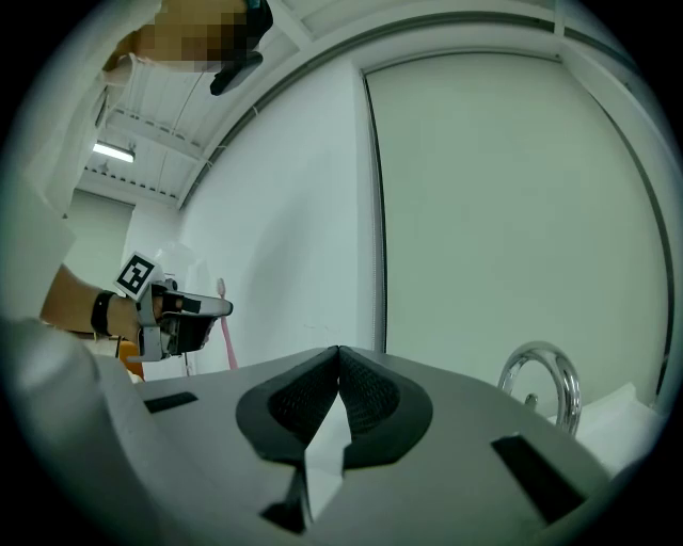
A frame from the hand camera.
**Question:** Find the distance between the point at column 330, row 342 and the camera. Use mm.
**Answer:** about 347 millimetres

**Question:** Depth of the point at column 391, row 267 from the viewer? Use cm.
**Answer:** about 35.9 centimetres

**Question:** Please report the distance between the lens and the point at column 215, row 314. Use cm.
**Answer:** about 21.4 centimetres

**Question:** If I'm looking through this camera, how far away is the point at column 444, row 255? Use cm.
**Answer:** about 31.0 centimetres

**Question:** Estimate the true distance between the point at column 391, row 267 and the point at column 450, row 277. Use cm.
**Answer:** about 13.1 centimetres

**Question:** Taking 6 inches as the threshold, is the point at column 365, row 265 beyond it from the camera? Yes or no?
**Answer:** yes

